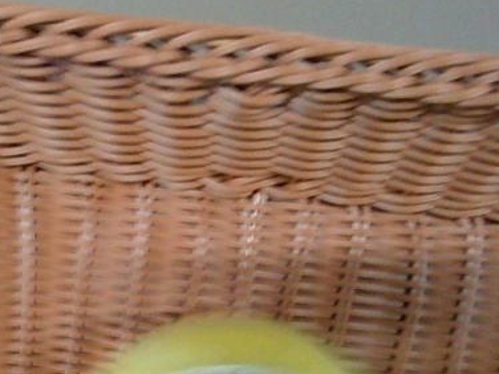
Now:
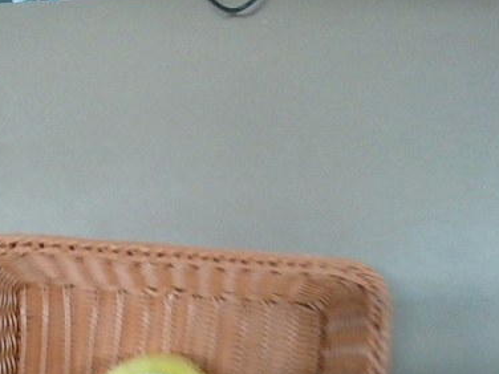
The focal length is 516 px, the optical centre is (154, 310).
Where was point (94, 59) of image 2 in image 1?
out of view
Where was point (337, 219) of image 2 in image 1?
out of view
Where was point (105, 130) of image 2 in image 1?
out of view
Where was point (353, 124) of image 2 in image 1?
out of view
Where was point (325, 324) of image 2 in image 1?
out of view
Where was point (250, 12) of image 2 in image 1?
out of view
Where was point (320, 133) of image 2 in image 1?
out of view
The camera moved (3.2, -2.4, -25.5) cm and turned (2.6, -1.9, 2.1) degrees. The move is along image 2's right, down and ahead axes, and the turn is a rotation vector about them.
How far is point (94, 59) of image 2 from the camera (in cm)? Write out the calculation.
Match in image 1: out of view, so can't triangulate
Estimated depth ≈ 46.5 cm
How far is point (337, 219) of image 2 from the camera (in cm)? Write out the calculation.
Match in image 1: out of view, so can't triangulate
Estimated depth ≈ 45.0 cm
